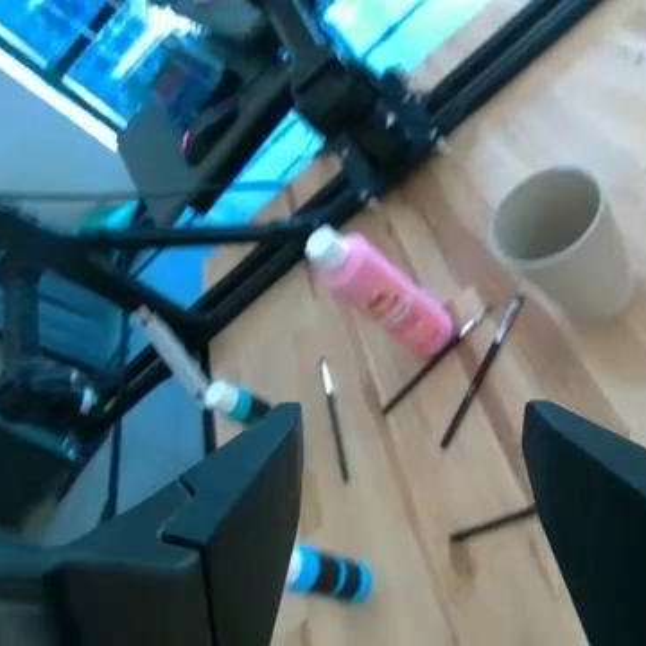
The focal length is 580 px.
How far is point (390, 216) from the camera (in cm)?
69.0
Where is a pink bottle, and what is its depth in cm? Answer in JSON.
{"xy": [350, 266], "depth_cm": 46.0}
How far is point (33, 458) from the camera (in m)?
2.688
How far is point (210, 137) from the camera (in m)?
0.978
